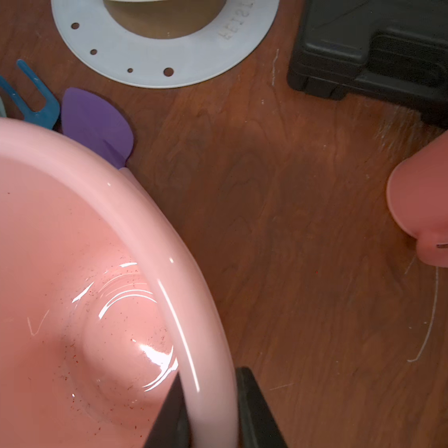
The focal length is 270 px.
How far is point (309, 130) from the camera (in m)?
0.312
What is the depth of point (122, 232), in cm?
7.4
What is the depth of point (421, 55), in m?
0.280
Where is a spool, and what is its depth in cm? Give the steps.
Pixel: (151, 42)
Opposite edges: (66, 44), (257, 44)
Size in pixels = 257 − 66 = 191 px
Physical size ≈ 24.1 cm
Distance from the camera = focal length × physical size / size in pixels = 270 × 24.1 / 191 = 34.1 cm
